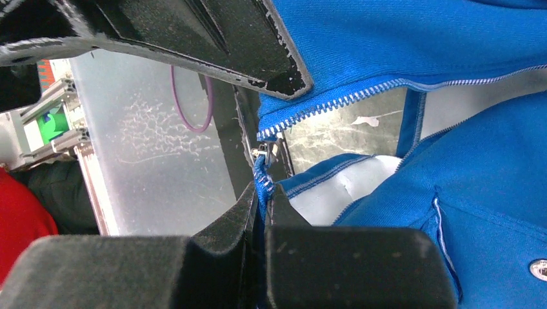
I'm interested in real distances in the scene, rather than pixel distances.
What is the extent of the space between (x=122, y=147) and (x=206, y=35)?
59.5cm

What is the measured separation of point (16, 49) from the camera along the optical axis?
9.9 cm

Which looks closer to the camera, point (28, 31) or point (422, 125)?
point (28, 31)

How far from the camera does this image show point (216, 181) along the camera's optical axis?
495 mm

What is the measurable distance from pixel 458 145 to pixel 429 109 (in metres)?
0.13

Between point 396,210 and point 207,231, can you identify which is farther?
point 396,210

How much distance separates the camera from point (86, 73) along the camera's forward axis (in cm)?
63.2

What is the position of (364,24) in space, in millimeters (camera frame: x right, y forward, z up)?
(40, 130, 60)

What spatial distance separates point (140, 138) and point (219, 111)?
0.22 meters

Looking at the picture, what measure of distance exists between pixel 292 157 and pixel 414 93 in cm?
18.5

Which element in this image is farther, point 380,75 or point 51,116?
point 51,116

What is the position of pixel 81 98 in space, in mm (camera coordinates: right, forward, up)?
(-468, 658, 129)

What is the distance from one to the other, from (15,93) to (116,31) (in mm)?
91

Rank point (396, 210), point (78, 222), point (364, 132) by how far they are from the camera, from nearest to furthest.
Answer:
point (396, 210)
point (364, 132)
point (78, 222)

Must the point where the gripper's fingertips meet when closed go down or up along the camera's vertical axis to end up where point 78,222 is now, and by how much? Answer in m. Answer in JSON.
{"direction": "down", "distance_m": 0.182}

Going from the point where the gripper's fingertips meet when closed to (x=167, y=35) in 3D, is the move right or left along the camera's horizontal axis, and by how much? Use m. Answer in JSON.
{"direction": "left", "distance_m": 0.037}

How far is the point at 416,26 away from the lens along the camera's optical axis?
5.28 inches

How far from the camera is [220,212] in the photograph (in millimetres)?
504

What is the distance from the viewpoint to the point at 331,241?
0.108ft

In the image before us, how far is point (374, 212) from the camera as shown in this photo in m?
0.19

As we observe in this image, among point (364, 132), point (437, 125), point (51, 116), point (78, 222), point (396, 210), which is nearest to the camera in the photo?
point (396, 210)

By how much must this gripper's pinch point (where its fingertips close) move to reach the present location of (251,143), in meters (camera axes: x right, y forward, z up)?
(-0.037, 0.298, 0.035)

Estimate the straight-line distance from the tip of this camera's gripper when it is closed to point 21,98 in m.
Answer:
0.14

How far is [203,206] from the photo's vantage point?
521 millimetres

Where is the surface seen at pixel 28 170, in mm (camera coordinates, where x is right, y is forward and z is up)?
(-772, 855, -55)

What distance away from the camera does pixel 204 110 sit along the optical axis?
1.589ft
